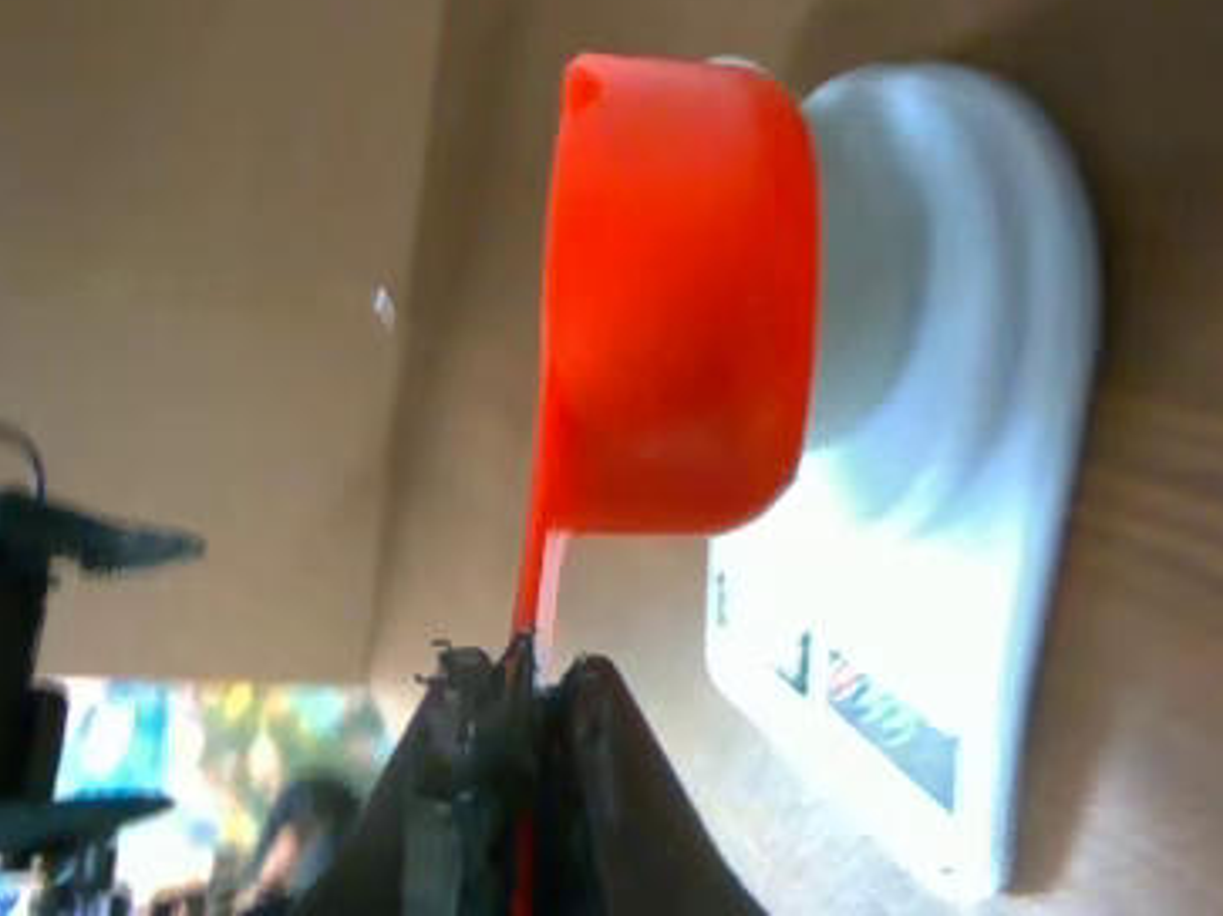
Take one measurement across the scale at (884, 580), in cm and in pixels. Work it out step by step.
Actual size ~ 22.2 cm
Edge pixels: (845, 806), (963, 71)
Apparent size = sqrt((963 - 845)**2 + (806 - 71)**2) = 744 px
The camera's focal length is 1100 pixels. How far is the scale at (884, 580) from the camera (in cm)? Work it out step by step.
Depth = focal length * actual size / apparent size = 1100 * 22.2 / 744 = 32.8 cm
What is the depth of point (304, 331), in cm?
109.8
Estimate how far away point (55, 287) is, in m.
1.025
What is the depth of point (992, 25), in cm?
33.1
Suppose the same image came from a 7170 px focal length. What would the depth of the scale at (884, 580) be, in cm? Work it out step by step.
Depth = focal length * actual size / apparent size = 7170 * 22.2 / 744 = 213.9 cm
